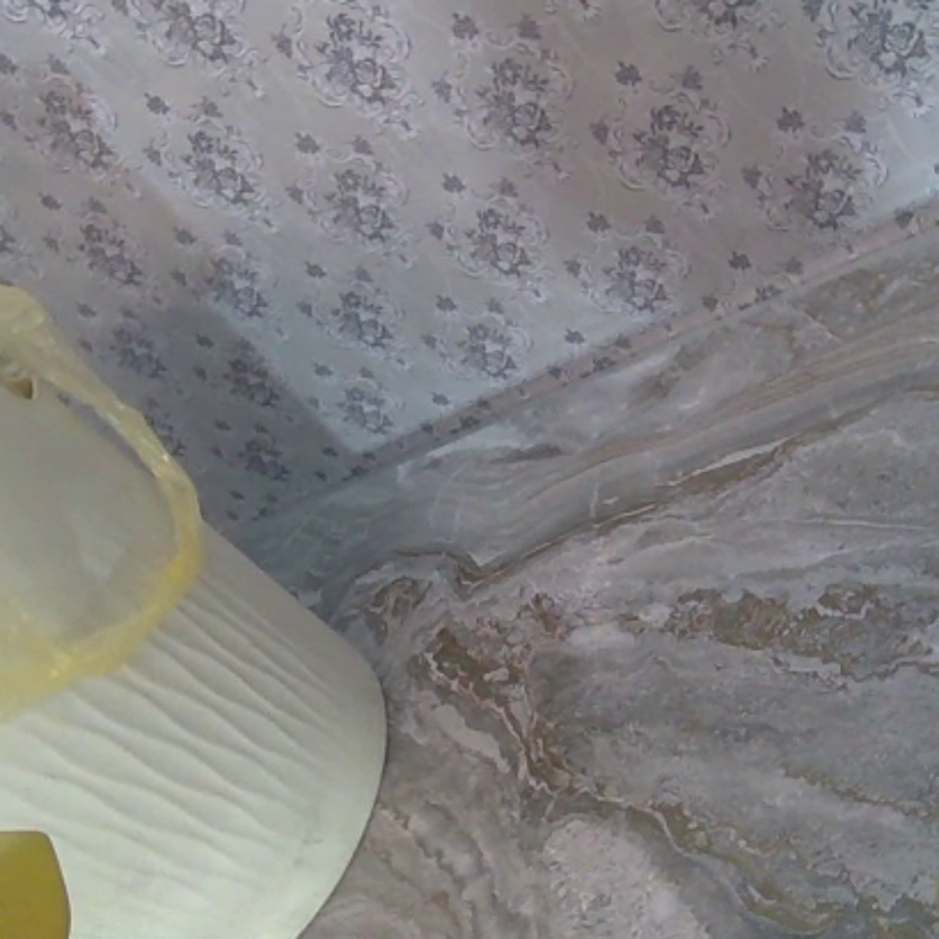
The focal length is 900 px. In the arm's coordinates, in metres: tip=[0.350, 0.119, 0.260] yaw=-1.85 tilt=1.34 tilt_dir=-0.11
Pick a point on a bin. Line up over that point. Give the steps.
Bin: pixel (101, 825)
Spot straight below the gripper: below the image
Offset right in the image ≈ -0.276 m
Offset up in the image ≈ 0.147 m
Image right, in the arm's axes = (cos(yaw), sin(yaw)) = (cos(-1.85), sin(-1.85)) = (-0.276, -0.961)
Image up, in the arm's axes = (-sin(yaw), cos(yaw)) = (0.961, -0.276)
Move = offset right × image right + offset up × image up = -0.276 × (-0.276, -0.961) + 0.147 × (0.961, -0.276) = (0.217, 0.225) m
Target = tip + move = (0.350, 0.119) + (0.217, 0.225) = (0.567, 0.344) m
Length of the move = √(0.217² + 0.225²) = 0.313 m
Already lined up (within 0.02 m)? 0.313 ≥ 0.02, so no
